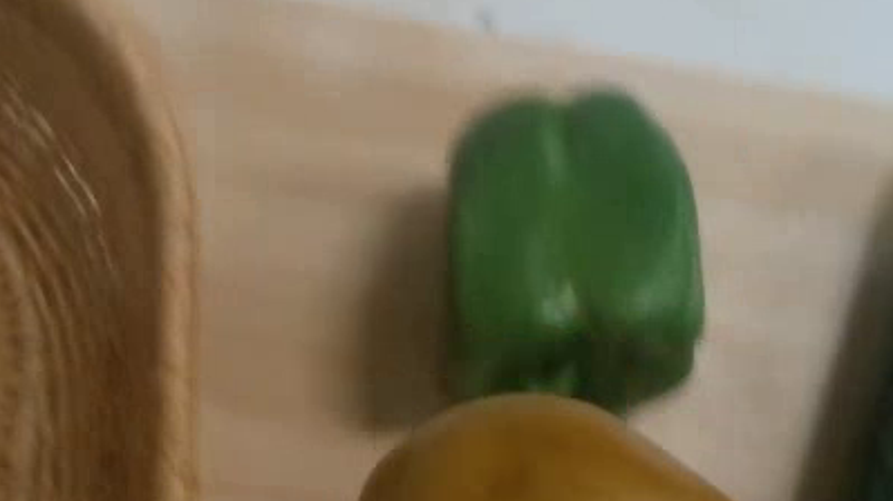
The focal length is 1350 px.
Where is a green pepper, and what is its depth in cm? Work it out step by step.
Location: (576, 262)
Edge pixels: (450, 250), (697, 250)
Apparent size = 697 - 450 = 247 px
Physical size ~ 5.7 cm
Depth = focal length * physical size / apparent size = 1350 * 5.7 / 247 = 31.2 cm
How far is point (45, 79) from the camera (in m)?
0.36
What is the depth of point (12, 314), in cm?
36.9
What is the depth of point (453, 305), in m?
0.32
